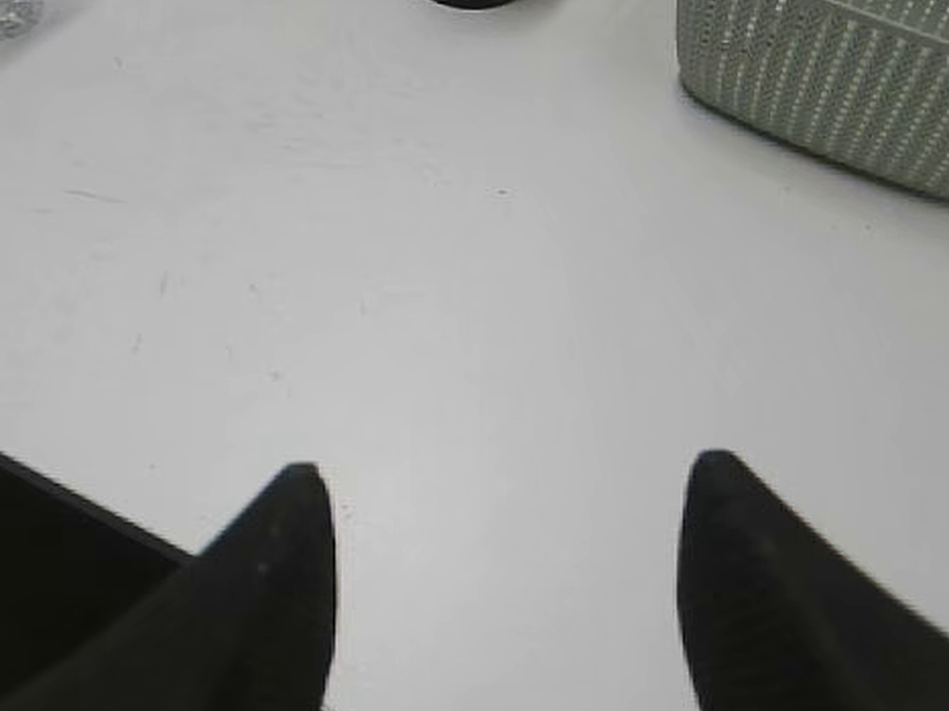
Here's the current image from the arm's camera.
fingertips to the basket @ (913, 82) along approach axis (metres): 0.344
the basket @ (913, 82) side relative to gripper (left/right): right
